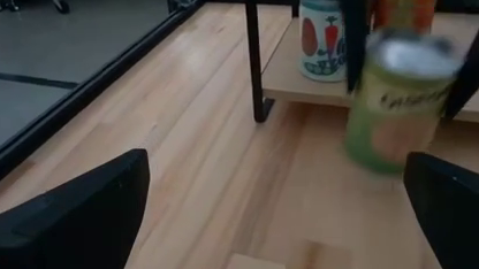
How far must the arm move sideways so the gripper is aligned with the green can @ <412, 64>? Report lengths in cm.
Right: 8.9 cm
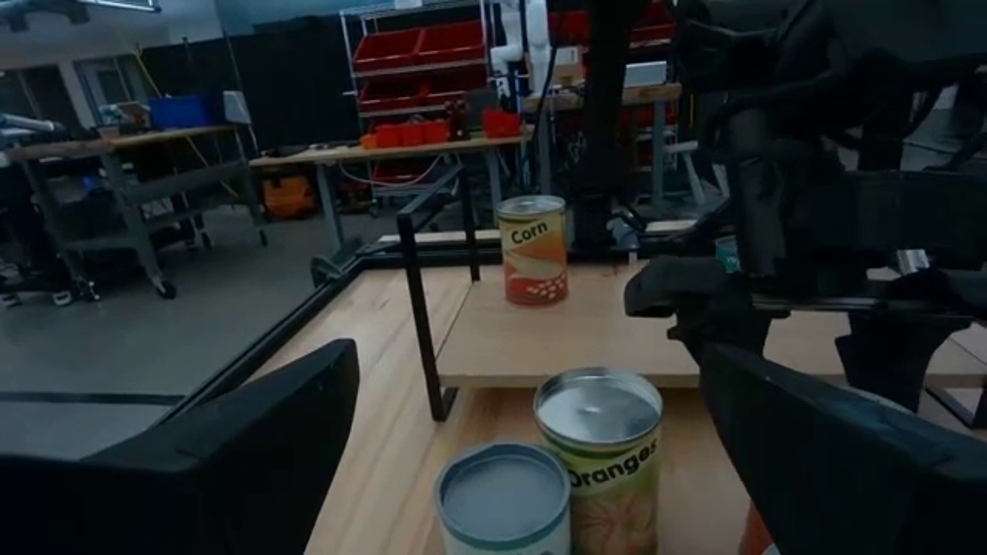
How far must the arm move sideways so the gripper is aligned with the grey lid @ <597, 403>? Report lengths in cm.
Right: 4.4 cm
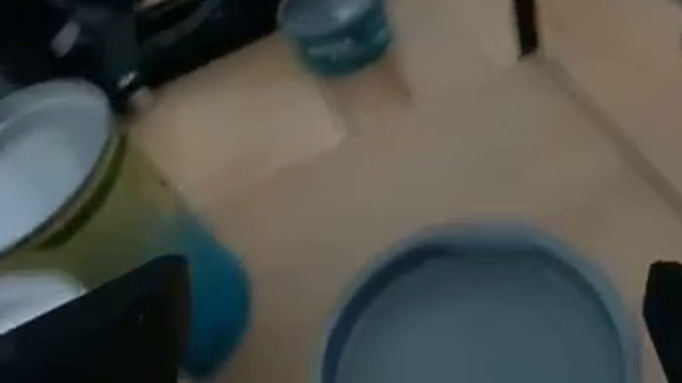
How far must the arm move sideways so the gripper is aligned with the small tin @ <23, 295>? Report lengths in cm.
Left: 9.2 cm
